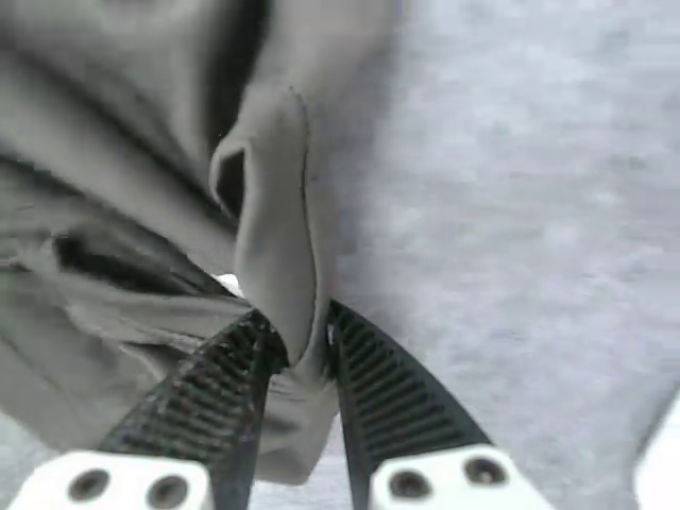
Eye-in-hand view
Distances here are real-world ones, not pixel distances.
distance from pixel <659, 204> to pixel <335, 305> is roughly 10.4 cm
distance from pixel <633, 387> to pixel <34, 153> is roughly 21.3 cm
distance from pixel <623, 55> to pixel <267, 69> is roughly 9.8 cm
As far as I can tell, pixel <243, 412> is 9.3 cm from the camera.
